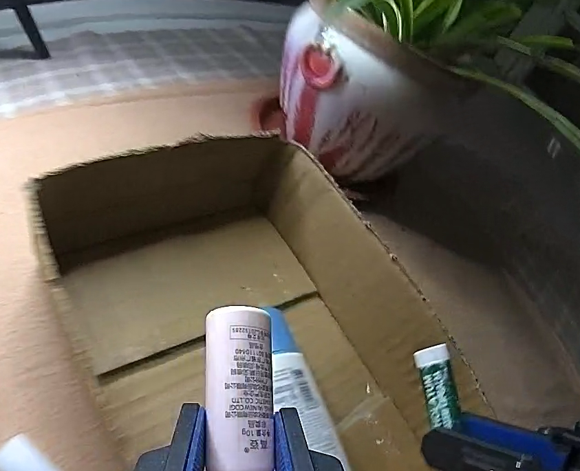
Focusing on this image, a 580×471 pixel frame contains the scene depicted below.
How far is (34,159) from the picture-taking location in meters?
0.262

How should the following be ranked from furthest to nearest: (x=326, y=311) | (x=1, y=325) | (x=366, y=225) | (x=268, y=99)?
(x=268, y=99)
(x=326, y=311)
(x=366, y=225)
(x=1, y=325)

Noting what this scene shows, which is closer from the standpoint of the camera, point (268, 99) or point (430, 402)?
point (430, 402)

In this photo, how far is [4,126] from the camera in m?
0.272

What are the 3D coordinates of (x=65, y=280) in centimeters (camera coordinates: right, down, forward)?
(-12.3, 2.2, 20.9)

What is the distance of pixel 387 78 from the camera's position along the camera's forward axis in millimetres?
264

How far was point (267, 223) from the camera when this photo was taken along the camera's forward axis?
29.6 cm

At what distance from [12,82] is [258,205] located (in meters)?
0.262

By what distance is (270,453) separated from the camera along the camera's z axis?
102 mm

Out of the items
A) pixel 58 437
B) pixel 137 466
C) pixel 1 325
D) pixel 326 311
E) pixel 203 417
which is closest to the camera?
pixel 137 466

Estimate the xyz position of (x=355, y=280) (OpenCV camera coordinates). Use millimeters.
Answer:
(40, 27, 257)

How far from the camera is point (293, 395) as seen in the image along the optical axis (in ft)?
0.622

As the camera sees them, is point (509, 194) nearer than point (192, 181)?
No

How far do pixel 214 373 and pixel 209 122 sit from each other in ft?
0.957

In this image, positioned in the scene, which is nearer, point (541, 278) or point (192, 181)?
point (192, 181)

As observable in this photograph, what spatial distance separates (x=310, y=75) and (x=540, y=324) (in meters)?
0.339

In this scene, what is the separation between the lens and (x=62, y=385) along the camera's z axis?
0.179m

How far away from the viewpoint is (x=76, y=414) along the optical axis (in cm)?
17.3

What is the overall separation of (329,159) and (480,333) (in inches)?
7.66

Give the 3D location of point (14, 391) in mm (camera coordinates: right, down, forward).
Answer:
(-135, 73, 165)

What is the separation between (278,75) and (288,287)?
0.312 meters

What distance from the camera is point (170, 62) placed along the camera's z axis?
0.421m

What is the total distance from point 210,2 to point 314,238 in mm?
445
